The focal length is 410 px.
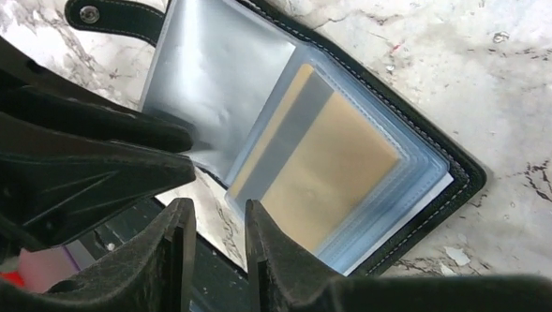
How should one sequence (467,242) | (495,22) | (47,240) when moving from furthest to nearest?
(47,240), (467,242), (495,22)

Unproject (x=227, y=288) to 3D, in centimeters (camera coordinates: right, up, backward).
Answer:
(-3.2, -8.6, -26.3)

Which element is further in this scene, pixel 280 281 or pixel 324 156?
pixel 324 156

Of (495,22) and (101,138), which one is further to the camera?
(101,138)

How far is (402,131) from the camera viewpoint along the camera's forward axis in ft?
0.48

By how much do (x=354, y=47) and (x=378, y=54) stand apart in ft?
0.03

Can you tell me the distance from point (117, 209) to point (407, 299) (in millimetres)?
181

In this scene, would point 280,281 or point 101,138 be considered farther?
point 101,138

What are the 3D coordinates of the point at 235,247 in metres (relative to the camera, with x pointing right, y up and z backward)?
(-0.025, -0.056, -0.246)

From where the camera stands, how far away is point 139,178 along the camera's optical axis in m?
0.18

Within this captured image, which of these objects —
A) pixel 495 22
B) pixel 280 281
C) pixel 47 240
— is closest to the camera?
pixel 280 281

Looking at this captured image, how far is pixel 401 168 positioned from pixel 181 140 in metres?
0.10

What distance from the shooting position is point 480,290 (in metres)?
0.04

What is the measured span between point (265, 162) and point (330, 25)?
6.6 centimetres

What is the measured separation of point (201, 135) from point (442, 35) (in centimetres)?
12.1

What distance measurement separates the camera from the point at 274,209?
193mm

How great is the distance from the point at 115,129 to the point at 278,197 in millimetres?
82

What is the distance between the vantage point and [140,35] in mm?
237

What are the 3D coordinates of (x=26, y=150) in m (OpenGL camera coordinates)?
(-0.094, 0.002, -0.144)

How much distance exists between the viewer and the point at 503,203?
14.4 cm

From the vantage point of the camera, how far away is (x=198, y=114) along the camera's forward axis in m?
0.21

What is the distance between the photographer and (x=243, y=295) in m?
0.25

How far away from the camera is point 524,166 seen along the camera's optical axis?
137 millimetres
